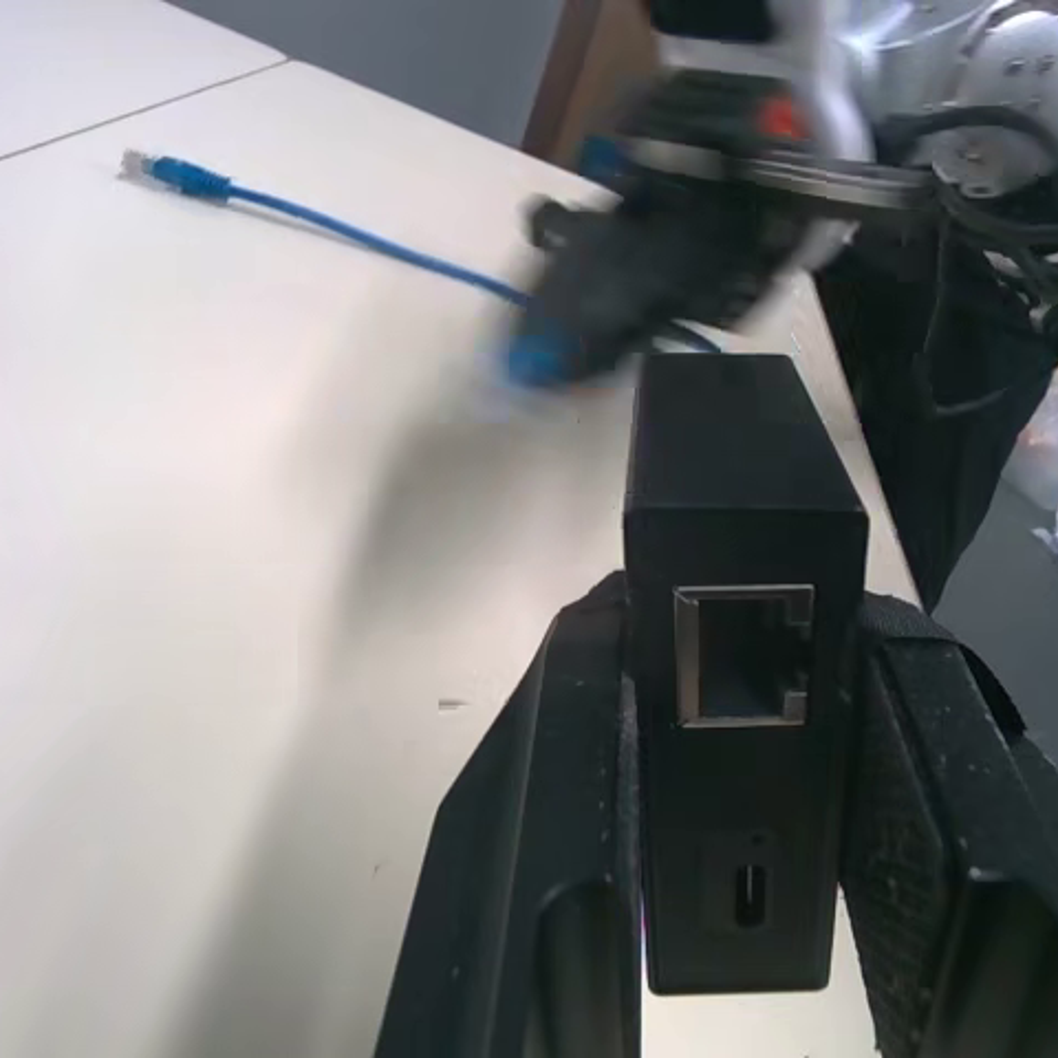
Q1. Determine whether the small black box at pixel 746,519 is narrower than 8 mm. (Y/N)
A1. N.

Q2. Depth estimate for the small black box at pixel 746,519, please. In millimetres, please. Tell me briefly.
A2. From the lens, the small black box at pixel 746,519 is about 72 mm away.

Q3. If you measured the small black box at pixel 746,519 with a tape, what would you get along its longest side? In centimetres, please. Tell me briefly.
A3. Measured end to end, the small black box at pixel 746,519 is approximately 7.4 cm.

